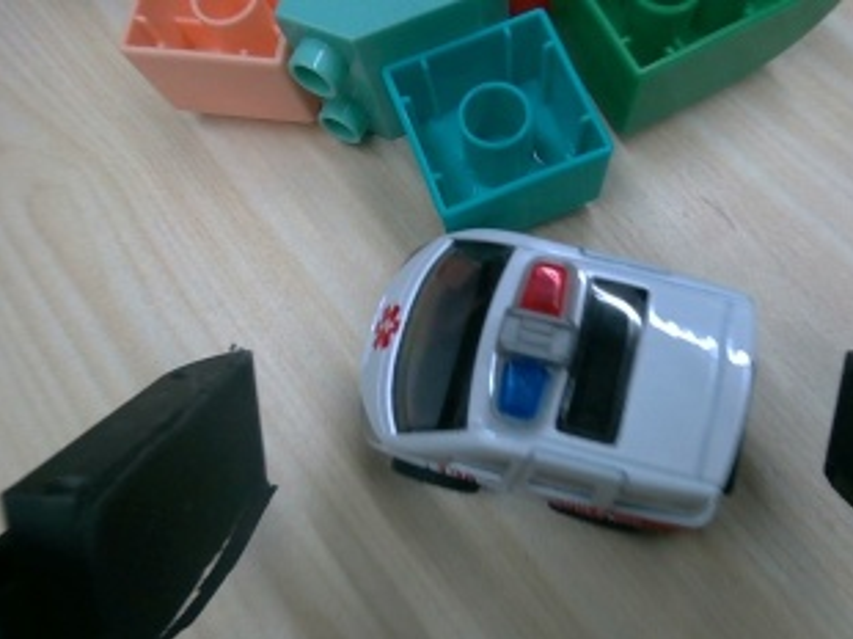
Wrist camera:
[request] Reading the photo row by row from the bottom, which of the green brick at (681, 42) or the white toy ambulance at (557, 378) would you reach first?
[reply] the white toy ambulance
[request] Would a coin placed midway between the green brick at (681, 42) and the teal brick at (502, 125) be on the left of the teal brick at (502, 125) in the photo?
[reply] no
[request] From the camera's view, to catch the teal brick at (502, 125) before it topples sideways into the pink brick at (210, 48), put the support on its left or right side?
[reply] left
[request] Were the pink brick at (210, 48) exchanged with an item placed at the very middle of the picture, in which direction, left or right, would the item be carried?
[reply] left
